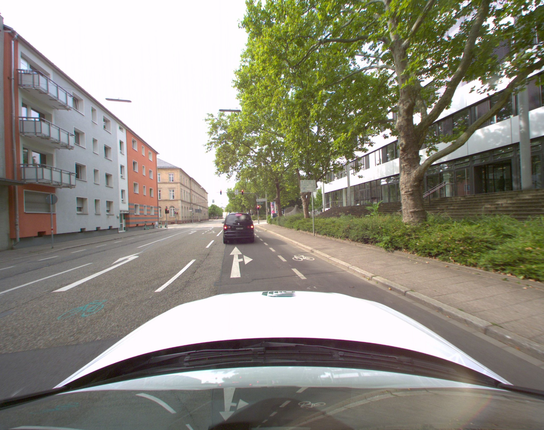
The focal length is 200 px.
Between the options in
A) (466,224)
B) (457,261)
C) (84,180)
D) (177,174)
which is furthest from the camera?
(177,174)

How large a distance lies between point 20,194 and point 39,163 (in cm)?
317

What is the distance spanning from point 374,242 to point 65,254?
47.7 ft

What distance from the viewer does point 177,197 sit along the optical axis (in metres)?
49.5

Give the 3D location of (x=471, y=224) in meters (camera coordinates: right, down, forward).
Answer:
(5.30, 0.30, 5.52)

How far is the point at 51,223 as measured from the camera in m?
12.0

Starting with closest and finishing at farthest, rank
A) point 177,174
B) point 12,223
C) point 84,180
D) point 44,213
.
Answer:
point 12,223
point 44,213
point 84,180
point 177,174

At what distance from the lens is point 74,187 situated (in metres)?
14.6

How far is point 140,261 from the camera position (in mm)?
7217

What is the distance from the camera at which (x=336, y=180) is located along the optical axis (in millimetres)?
36079

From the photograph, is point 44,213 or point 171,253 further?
point 44,213

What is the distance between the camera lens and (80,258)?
8.77m

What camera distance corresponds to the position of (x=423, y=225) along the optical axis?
6.58 meters

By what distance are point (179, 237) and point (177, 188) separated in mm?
38056

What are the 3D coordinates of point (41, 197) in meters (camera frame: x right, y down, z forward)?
(-15.60, -1.09, 13.54)

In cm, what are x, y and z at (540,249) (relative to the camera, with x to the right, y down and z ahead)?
(499, 66, 385)

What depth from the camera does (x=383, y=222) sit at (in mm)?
7559

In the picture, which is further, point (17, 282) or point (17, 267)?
point (17, 267)

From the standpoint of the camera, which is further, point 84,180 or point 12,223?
point 84,180

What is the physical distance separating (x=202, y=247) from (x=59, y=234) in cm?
1269

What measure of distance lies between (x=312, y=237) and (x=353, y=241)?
3.25 m

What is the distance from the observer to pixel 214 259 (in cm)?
714

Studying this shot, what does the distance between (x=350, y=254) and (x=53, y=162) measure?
20.1 metres
